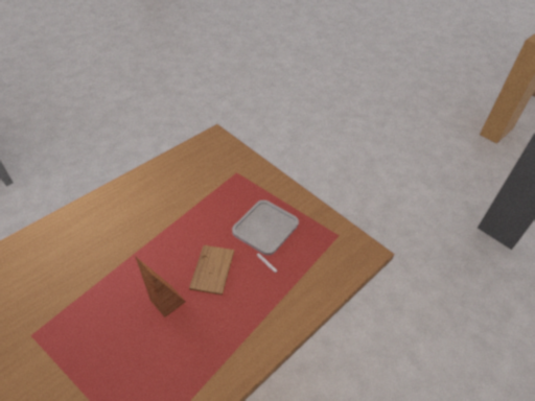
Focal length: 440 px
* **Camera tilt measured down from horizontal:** 48°
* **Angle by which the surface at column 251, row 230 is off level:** 0°
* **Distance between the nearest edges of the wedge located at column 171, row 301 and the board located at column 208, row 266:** 2.4 centimeters
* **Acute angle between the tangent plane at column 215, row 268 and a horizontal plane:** 1°
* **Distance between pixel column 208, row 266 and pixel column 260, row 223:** 19.1 centimeters
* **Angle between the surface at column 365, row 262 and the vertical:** 90°
